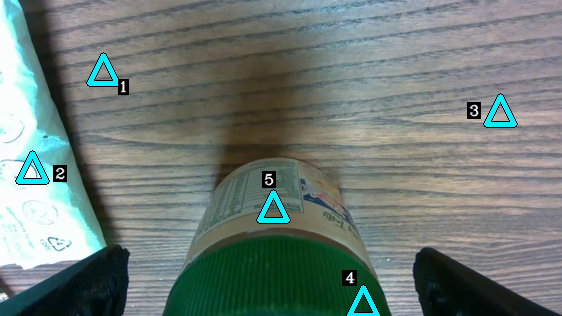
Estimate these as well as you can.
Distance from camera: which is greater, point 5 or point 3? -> point 3
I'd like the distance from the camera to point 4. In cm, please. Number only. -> 6.3
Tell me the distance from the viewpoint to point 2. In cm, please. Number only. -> 10.9
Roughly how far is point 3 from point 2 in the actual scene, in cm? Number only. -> 19.8
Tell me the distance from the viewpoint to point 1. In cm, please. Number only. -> 12.0
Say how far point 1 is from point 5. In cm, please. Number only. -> 9.5
